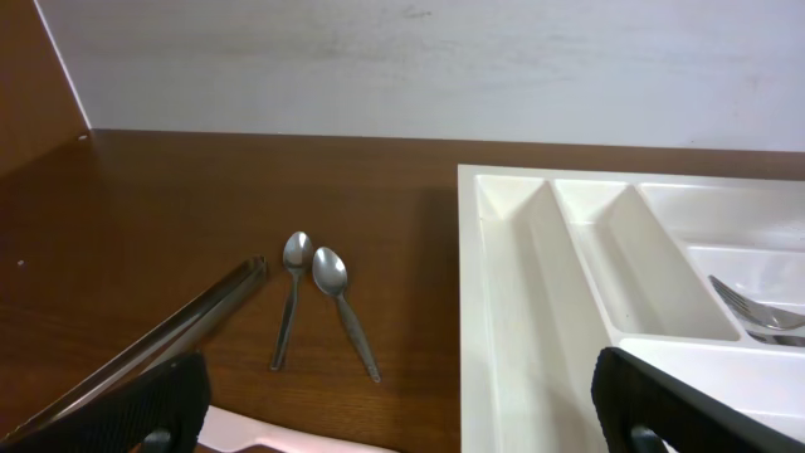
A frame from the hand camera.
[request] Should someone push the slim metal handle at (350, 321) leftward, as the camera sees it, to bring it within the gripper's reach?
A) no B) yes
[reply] A
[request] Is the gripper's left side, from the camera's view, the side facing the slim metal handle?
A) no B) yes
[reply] B
